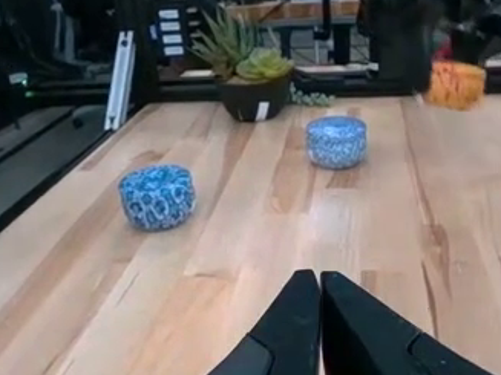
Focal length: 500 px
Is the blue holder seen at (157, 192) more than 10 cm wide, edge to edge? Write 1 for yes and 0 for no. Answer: 0
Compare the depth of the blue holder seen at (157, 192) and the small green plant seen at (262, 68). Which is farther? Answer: the small green plant
